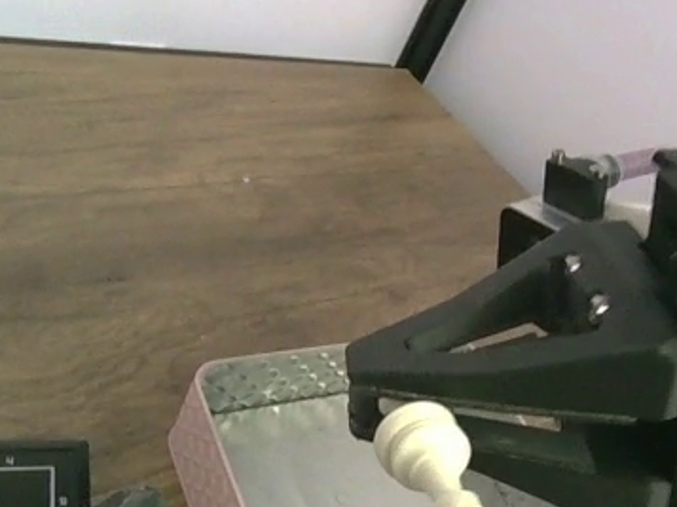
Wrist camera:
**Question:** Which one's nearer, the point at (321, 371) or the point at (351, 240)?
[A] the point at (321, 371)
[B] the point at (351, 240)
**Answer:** [A] the point at (321, 371)

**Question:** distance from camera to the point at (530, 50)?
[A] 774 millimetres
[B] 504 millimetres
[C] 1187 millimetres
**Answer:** [A] 774 millimetres

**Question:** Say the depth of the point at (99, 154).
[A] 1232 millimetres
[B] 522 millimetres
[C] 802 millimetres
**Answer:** [B] 522 millimetres

